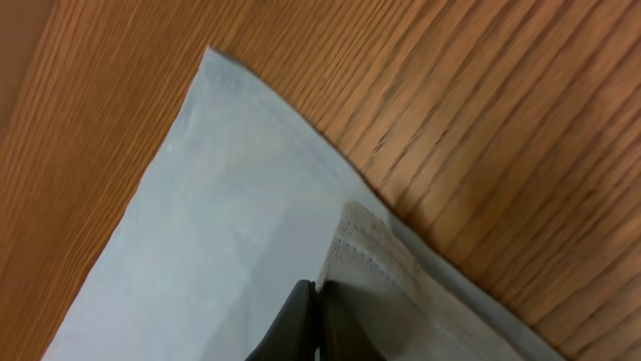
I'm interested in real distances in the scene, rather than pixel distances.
point-to-point distance the point at <392, 234>–the point at <98, 267>: 0.217 m.
the point at <88, 171> depth from viewpoint: 0.242 m.
depth to the point at <98, 267>: 0.238 m.
camera-nearest of the point at <608, 295> and the point at <135, 291>: The point at <608, 295>.
